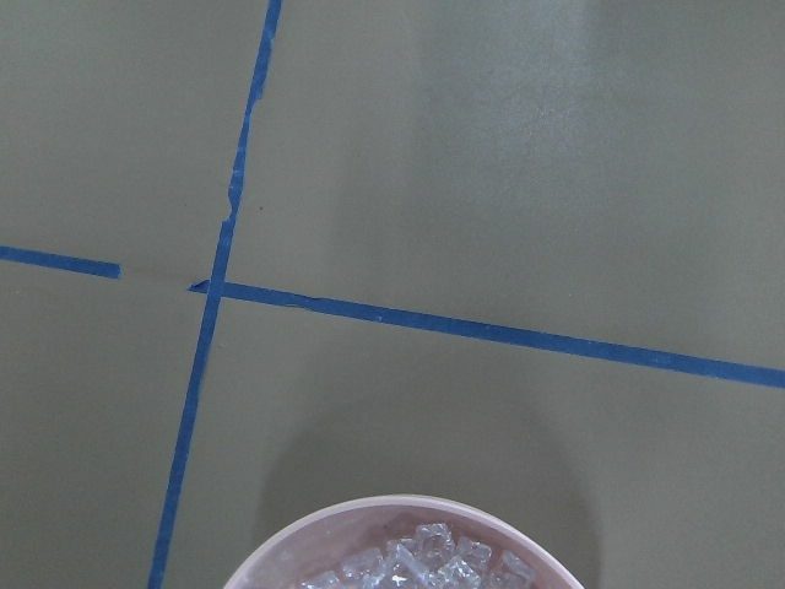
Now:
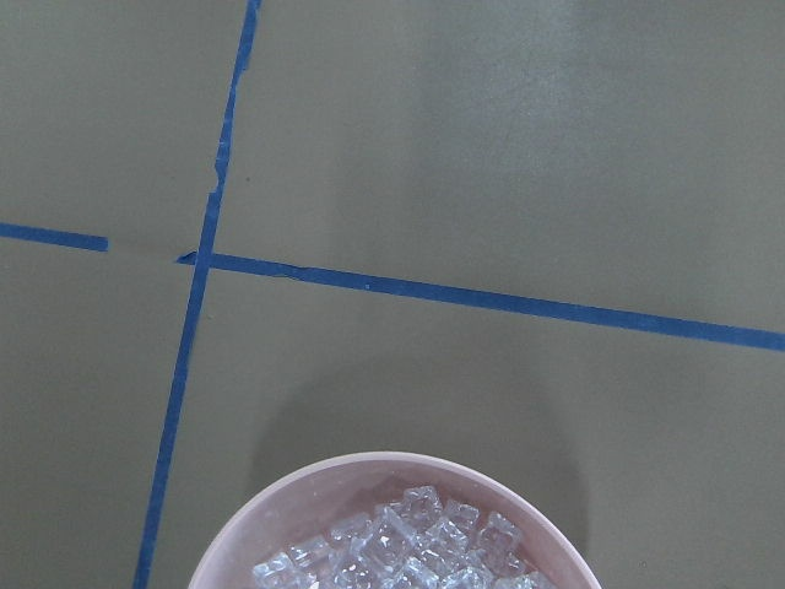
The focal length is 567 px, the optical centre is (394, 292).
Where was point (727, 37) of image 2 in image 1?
[742, 74]
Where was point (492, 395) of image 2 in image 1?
[504, 430]
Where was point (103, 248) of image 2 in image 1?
[115, 275]
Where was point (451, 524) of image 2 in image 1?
[464, 564]
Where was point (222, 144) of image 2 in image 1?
[235, 172]
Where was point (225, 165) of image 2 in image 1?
[238, 193]
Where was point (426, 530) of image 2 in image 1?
[438, 569]
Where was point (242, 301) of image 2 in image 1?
[253, 330]
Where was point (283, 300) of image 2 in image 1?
[295, 330]
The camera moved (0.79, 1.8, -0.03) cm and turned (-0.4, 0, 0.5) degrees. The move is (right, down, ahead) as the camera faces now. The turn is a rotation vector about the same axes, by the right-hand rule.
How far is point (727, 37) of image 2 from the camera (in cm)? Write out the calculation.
Same point in image 1: (742, 74)
Lens distortion: small
Corrected for the turn = (742, 74) rotated by (0.4, 0, -0.5) degrees = (741, 66)
Shift in y = 66 − 37 = 29 px
Pixels from centre = 66 − 292 = -226 px
Depth = (focal length × move down − pixels from centre × move ahead) / shift = (567 × 1.8 − (-226) × (-0.03)) / 29 = (1020.6 − 6.78) / 29 = 1013.82 / 29 = 35.0 cm
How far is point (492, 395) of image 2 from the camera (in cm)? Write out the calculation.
Same point in image 1: (504, 430)
Lens distortion: small
Corrected for the turn = (504, 430) rotated by (0.4, 0, -0.5) degrees = (505, 425)
Shift in y = 425 − 395 = 30 px
Pixels from centre = 425 − 292 = 133 px
Depth = (focal length × move down − pixels from centre × move ahead) / shift = (567 × 1.8 − 133 × (-0.03)) / 30 = (1020.6 − (-3.99)) / 30 = 1024.59 / 30 = 34.2 cm
